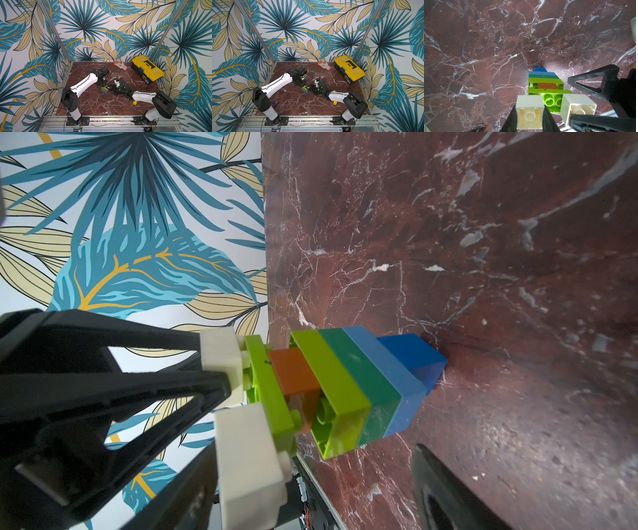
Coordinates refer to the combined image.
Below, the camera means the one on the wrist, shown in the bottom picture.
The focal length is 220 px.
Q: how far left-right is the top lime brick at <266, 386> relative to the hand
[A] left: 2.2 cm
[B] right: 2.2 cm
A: A
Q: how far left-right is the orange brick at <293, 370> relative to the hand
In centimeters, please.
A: left: 1.1 cm
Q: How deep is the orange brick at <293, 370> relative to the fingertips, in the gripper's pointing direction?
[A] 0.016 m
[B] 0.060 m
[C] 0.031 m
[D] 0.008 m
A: C
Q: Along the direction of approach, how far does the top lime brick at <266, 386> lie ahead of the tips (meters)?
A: 0.017 m
